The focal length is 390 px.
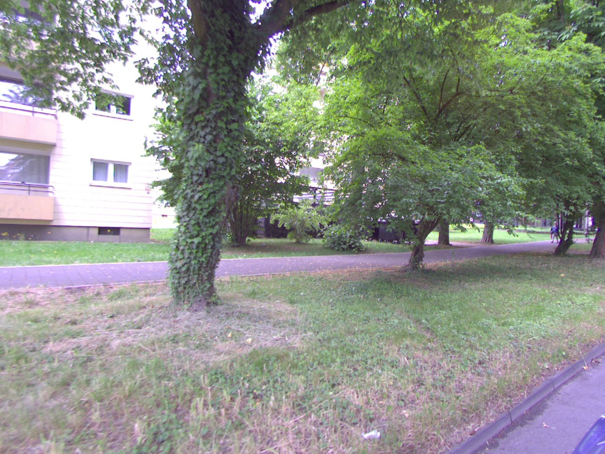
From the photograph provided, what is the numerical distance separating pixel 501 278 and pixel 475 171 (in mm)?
4441

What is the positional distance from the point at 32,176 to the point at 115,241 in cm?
411

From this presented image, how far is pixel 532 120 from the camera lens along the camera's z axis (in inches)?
359

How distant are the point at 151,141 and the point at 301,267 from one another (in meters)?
5.84

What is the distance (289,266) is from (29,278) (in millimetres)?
5333

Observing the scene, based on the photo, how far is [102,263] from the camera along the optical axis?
8.86 metres

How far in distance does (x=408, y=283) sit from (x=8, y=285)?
23.1 feet

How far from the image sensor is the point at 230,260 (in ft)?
34.0

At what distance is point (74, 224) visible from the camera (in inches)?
579

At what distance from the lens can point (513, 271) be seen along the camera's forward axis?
10.3m

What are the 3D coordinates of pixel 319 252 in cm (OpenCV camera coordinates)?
(60, 85, 1351)

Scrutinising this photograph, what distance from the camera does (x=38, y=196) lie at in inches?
532

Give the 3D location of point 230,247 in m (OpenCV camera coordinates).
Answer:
(-2.68, 0.75, 14.56)

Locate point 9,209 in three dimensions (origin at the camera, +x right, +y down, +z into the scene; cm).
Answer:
(-986, -57, 1310)

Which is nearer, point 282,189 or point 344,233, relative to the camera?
point 344,233

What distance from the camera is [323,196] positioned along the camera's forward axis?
20.0ft

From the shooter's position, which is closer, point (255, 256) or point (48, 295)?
point (48, 295)

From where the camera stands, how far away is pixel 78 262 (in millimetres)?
8958

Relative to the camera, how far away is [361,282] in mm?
7582

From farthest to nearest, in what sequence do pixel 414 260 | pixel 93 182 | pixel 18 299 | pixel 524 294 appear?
pixel 93 182, pixel 414 260, pixel 524 294, pixel 18 299

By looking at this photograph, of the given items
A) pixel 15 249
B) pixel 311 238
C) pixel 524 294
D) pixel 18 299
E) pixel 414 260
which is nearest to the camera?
pixel 18 299

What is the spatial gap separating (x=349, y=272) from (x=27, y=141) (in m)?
12.5
